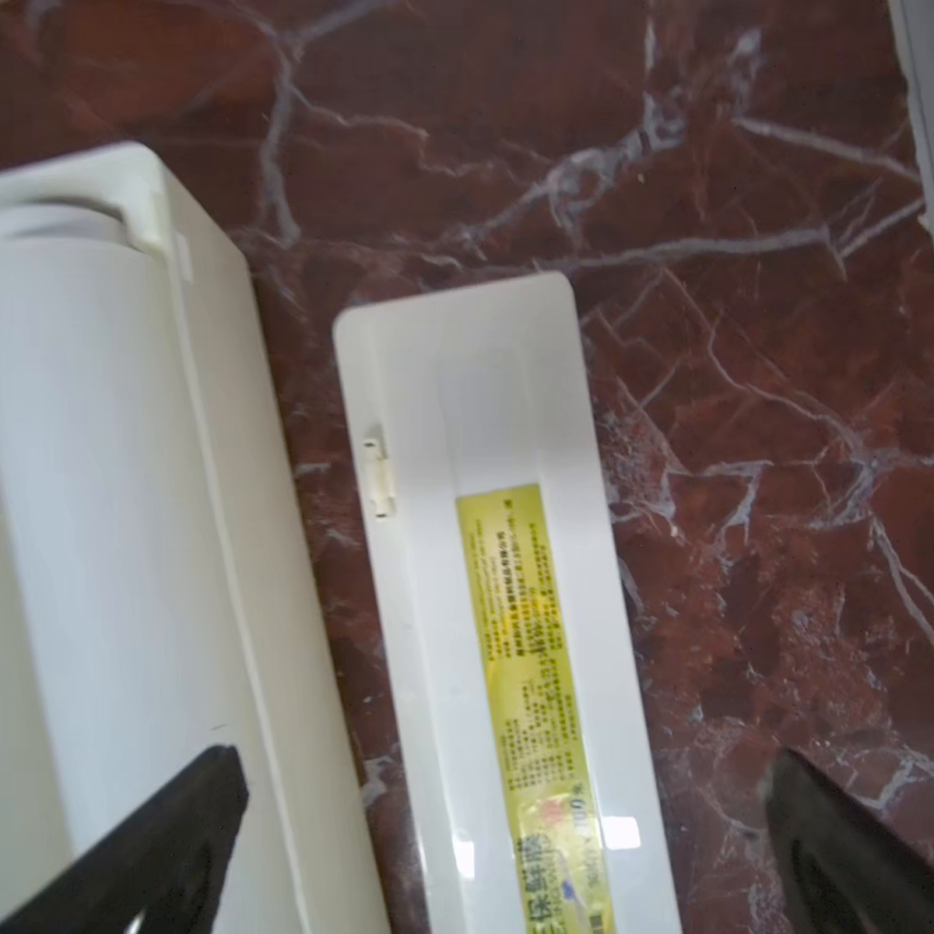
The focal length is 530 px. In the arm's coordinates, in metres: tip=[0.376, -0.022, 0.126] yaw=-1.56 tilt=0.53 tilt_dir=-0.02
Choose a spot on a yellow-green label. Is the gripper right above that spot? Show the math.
Yellow-green label: pixel (509, 562)
Spot straight below the gripper: (493, 631)
Error right in the image ≈ 0.006 m
Error up in the image ≈ 0.025 m
Image right, in the arm's axes = (cos(yaw), sin(yaw)) = (cos(-1.56), sin(-1.56)) = (0.011, -1.000)
Image up, in the arm's axes = (-sin(yaw), cos(yaw)) = (1.000, 0.011)
Move = error right × image right + error up × image up = 0.006 × (0.011, -1.000) + 0.025 × (1.000, 0.011) = (0.025, -0.006) m
New position = tip + move = (0.376, -0.022) + (0.025, -0.006) = (0.401, -0.028) m
Distance to move = √(0.025² + (-0.006)²) = 0.026 m
Lined up (within 0.02 m)? 0.026 ≥ 0.02, so no
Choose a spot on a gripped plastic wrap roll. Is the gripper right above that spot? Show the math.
Gripped plastic wrap roll: pixel (141, 669)
Spot straight below the gripper: (493, 631)
Error right in the image ≈ -0.101 m
Error up in the image ≈ 0.001 m
Image right, in the arm's axes = (cos(yaw), sin(yaw)) = (cos(-1.56), sin(-1.56)) = (0.011, -1.000)
Image up, in the arm's axes = (-sin(yaw), cos(yaw)) = (1.000, 0.011)
Move = error right × image right + error up × image up = -0.101 × (0.011, -1.000) + 0.001 × (1.000, 0.011) = (0.000, 0.101) m
New position = tip + move = (0.376, -0.022) + (0.000, 0.101) = (0.376, 0.079) m
Distance to move = √(0.000² + 0.101²) = 0.101 m
Lined up (within 0.02 m)? 0.101 ≥ 0.02, so no
